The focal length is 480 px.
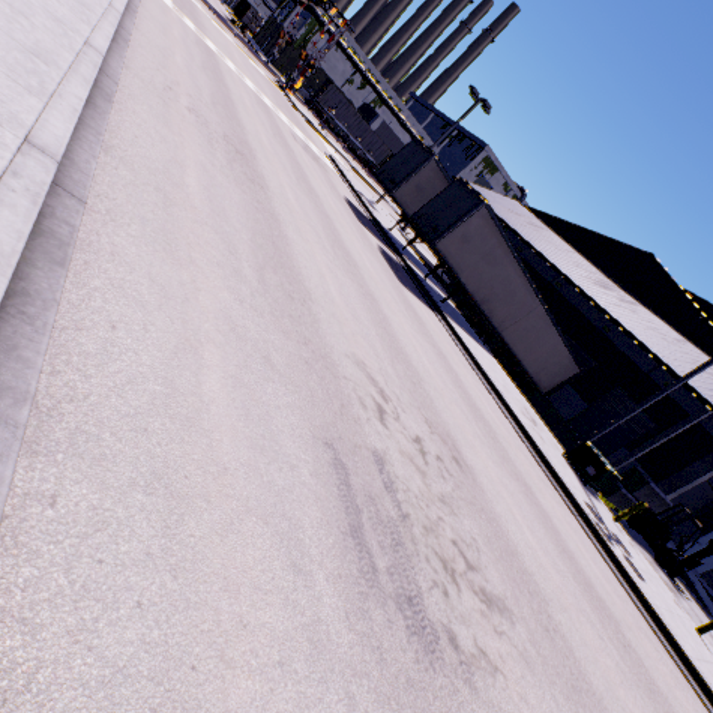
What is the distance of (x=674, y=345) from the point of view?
84.2ft

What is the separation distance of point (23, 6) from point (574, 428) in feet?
102

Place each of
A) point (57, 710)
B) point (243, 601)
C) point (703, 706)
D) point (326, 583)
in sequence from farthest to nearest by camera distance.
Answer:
1. point (703, 706)
2. point (326, 583)
3. point (243, 601)
4. point (57, 710)

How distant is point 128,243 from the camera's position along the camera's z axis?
5.08 meters

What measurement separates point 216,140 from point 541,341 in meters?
21.9

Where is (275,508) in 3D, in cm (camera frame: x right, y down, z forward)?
(-71, 131, 411)

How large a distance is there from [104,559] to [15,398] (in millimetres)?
1099

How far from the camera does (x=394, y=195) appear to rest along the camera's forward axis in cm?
2471

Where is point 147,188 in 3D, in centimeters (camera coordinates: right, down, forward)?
(-293, -235, 647)

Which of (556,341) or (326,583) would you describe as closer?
(326,583)

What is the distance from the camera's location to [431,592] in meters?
5.26

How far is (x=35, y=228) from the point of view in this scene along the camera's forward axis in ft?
12.8

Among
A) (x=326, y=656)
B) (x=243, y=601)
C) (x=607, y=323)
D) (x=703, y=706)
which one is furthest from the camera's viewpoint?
(x=607, y=323)

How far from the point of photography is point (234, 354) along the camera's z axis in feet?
17.4

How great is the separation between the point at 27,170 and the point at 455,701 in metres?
5.99

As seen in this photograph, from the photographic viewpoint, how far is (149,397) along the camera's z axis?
3.77 meters

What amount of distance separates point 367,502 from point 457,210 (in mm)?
18221

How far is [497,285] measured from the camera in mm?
24106

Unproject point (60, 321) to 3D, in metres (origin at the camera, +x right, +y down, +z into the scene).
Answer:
(-2.29, -0.27, 3.53)

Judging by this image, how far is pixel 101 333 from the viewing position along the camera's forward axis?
3.80 metres

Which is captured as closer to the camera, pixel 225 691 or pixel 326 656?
pixel 225 691

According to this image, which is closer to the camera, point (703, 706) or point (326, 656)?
point (326, 656)

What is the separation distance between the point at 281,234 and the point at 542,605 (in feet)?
27.2
